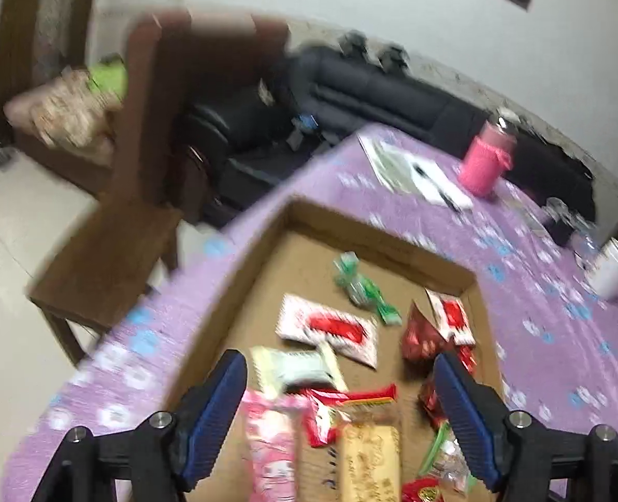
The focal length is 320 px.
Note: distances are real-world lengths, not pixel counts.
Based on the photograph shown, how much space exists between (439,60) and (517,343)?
5.312ft

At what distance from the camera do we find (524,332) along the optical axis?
29.8cm

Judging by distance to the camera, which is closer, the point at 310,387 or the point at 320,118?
the point at 310,387

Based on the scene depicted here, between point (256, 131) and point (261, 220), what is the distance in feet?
3.461

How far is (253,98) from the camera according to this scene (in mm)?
1348

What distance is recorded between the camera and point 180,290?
0.730ft

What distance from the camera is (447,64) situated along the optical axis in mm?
1360

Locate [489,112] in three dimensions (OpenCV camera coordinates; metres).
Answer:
(0.927, -0.751, 1.369)

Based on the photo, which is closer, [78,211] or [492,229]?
[492,229]

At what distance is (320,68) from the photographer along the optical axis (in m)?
1.394

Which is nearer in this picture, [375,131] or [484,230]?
[484,230]

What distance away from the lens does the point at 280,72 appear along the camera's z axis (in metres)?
1.460

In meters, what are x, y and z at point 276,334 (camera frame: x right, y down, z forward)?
(-0.023, 0.057, 0.213)

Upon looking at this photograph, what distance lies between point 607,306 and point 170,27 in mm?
1439

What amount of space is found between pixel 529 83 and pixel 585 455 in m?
1.863

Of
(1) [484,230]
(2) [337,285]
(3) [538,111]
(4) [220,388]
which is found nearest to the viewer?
(4) [220,388]

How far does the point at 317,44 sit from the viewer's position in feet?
4.676

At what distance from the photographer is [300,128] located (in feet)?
4.375

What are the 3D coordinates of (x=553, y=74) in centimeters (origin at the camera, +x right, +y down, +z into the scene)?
(126.4, -98.8, 112.9)

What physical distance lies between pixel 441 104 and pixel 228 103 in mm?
973

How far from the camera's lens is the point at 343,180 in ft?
1.361

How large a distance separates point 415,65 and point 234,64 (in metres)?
0.925

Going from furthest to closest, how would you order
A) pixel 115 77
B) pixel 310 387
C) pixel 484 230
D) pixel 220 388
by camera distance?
pixel 115 77
pixel 484 230
pixel 310 387
pixel 220 388
